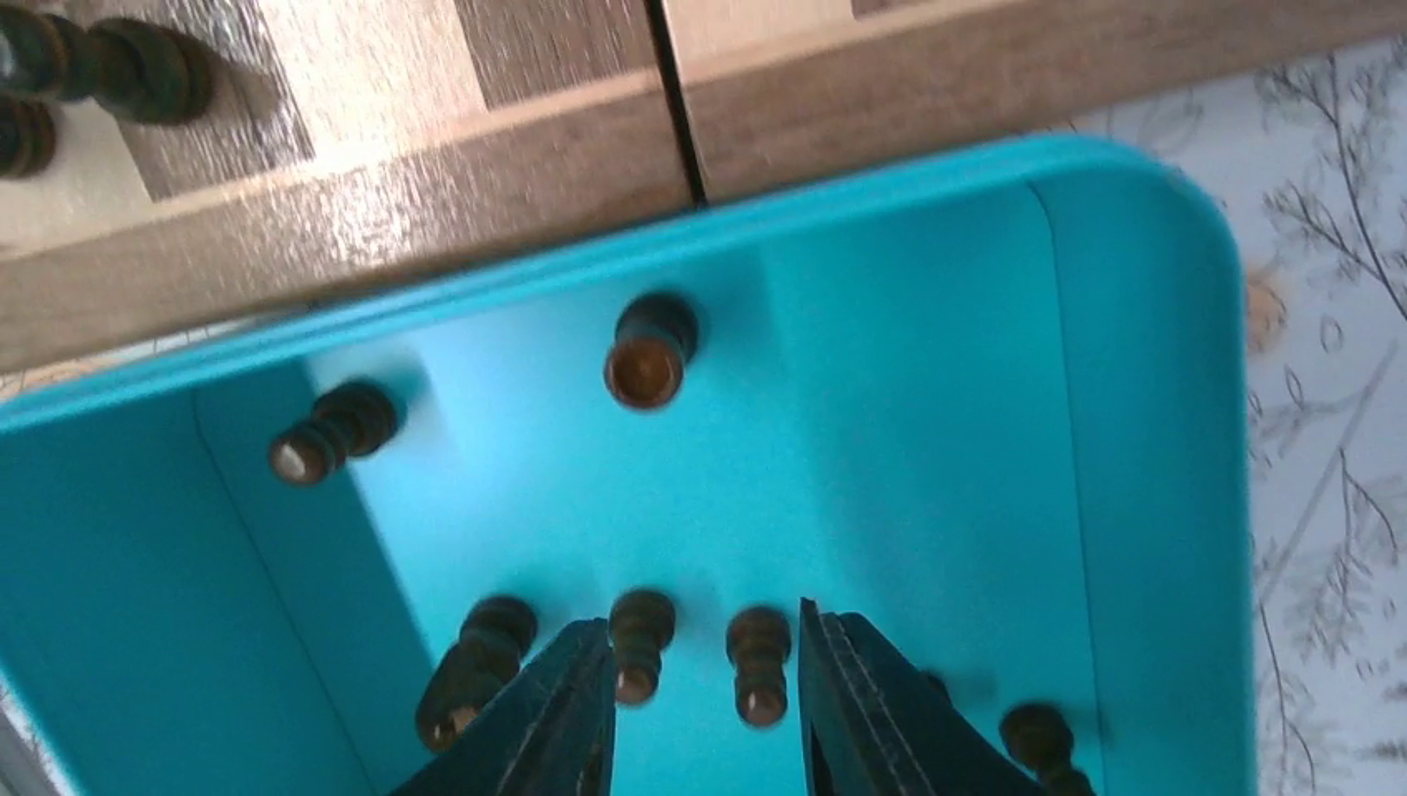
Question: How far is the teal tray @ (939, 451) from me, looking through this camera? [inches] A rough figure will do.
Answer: 6 in

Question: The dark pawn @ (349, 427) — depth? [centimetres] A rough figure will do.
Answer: 14 cm

